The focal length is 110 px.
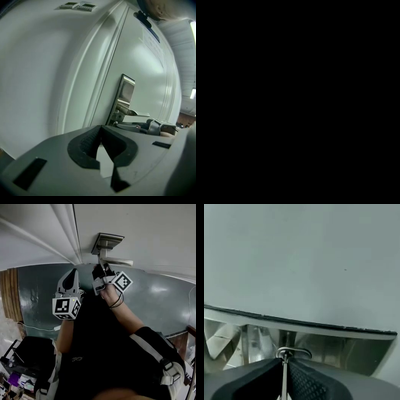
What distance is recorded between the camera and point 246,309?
107 mm

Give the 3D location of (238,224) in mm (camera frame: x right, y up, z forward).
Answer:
(-56, 71, 82)

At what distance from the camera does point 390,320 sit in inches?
4.81

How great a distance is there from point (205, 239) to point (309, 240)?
0.103 meters

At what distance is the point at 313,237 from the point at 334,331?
0.092m

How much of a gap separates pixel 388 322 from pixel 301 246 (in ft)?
0.429

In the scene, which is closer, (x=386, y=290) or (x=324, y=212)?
(x=324, y=212)

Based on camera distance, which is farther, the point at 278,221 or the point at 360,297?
the point at 360,297

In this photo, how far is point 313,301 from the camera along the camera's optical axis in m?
0.109

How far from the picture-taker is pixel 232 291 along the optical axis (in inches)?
3.95

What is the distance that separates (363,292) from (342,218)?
72 mm

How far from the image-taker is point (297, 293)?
0.106 metres

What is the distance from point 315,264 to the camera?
9.9 centimetres

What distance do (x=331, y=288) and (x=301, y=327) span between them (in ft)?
0.156

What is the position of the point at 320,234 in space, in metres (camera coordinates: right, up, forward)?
(0.017, 0.058, 0.091)

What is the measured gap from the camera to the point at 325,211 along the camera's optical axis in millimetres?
85

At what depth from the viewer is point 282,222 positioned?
3.38 inches

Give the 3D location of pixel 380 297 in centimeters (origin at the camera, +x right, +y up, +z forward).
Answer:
(8.5, 0.5, 11.2)

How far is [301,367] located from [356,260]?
0.342 ft

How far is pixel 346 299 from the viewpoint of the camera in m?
0.110

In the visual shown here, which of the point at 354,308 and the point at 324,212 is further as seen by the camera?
the point at 354,308
